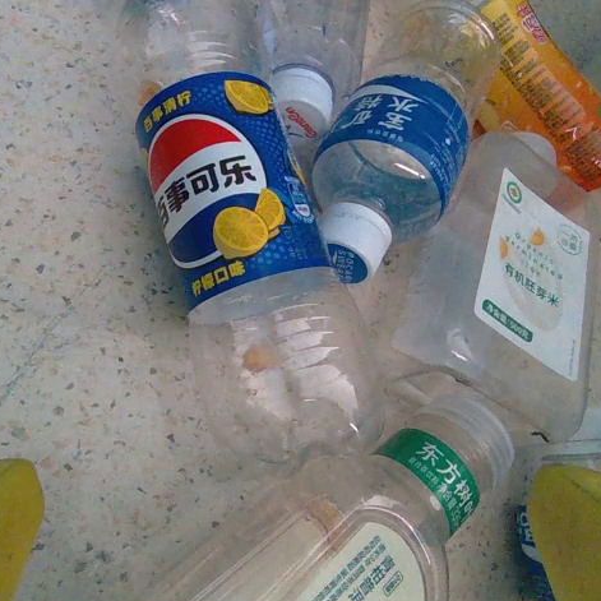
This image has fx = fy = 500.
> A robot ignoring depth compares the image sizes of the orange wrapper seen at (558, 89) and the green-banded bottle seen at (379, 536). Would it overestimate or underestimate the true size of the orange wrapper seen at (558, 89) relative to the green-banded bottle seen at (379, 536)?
underestimate
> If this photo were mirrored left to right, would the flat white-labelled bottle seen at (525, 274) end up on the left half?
yes
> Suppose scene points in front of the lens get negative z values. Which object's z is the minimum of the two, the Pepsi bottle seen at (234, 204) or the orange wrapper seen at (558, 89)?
the orange wrapper
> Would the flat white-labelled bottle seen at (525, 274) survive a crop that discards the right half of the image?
no
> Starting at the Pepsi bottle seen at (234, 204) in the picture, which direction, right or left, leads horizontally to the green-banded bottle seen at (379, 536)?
right
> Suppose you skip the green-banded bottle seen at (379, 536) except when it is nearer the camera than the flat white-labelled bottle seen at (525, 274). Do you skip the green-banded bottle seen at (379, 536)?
no
